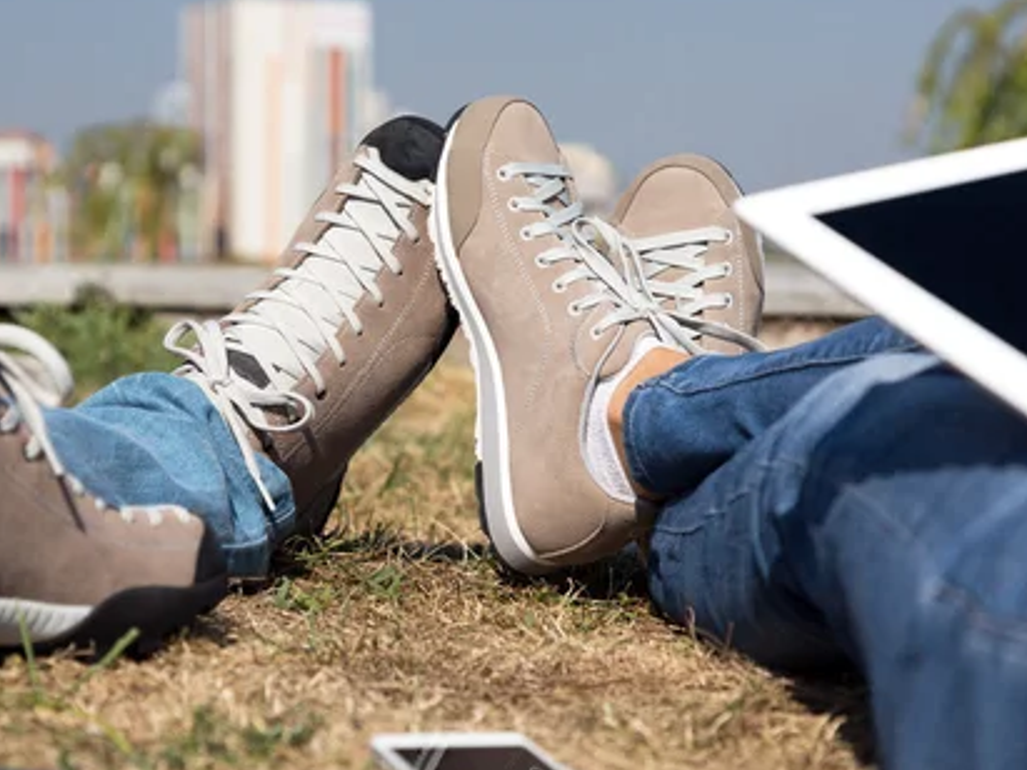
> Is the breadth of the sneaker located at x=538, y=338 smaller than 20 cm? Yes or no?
yes
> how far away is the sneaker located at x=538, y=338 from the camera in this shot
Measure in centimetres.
The camera sees the sneaker located at x=538, y=338 at a depth of 123.0 cm.
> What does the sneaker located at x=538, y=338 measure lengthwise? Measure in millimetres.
The actual length of the sneaker located at x=538, y=338 is close to 261 mm.
